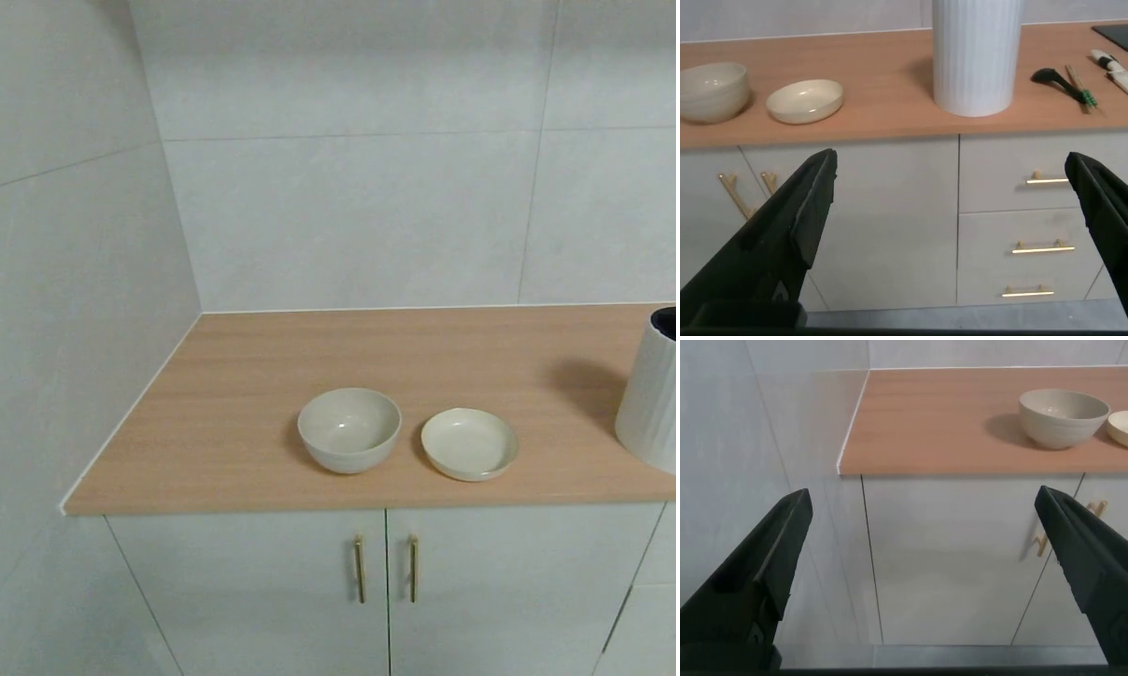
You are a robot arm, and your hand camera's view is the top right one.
> distance camera the holder at (976, 54)
Answer in a sentence.
The depth is 39.1 cm.
> Could you tell me how far apart the point at (1083, 239) and the point at (1033, 262) really are? Answer in a sentence.
That's roughly 12.2 cm.
> What's the depth of the point at (1033, 262) in this frame? Tell me briefly.
Around 67.8 cm.
> Let me know whether the point at (1083, 239) is farther from the camera than 32 cm. (yes/no)
Yes.
> What's the camera depth reading for the point at (877, 119)? Tell me briefly.
Close to 45.8 cm.
> Figure out whether the point at (960, 54) or the point at (912, 26) is nearer the camera. Answer in a sentence.
The point at (960, 54) is closest.
> I'm trying to figure out how much farther back the point at (804, 80) is than the point at (858, 137). Any idea? Tell me briefly.
About 15.2 cm.
> need distance the point at (877, 119) to the holder at (976, 54)
Tell me briefly.
Looks like 16.8 cm.
